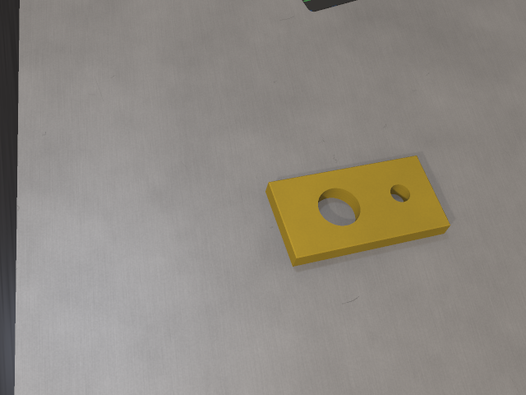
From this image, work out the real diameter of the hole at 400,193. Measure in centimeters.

1.0

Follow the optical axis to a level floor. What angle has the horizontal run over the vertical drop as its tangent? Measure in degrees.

33

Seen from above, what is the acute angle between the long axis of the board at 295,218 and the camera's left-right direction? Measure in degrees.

18

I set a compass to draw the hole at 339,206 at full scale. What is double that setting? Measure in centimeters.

2.1

